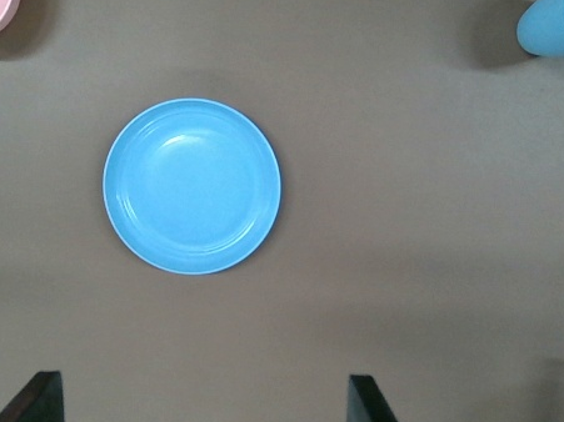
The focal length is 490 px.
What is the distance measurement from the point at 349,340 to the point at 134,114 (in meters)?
0.370

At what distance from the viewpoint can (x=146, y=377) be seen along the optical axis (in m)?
0.588

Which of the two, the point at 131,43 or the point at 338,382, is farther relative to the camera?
the point at 338,382

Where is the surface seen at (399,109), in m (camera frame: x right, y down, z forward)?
(0.131, -0.115, 0.557)

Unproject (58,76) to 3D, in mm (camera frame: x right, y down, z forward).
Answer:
(-254, -153, 527)

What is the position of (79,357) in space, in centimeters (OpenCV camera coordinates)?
(-25.1, 18.2, 57.9)

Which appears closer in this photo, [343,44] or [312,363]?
[343,44]

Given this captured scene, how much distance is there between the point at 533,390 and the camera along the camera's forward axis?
62.0 centimetres

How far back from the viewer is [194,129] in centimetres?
54.2

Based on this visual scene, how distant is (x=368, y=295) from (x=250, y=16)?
0.348 metres

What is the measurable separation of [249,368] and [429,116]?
367 mm

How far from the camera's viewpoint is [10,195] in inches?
21.40

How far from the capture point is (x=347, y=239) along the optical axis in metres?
0.576

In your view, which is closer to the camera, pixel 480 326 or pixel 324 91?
pixel 324 91

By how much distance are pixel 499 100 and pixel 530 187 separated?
0.354 feet

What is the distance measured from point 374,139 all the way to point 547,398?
0.391 metres

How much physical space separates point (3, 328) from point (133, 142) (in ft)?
0.938

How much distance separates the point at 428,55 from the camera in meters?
0.550

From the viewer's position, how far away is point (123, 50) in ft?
1.731

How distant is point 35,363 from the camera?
57.7 centimetres

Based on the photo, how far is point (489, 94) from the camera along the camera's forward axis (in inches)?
22.07
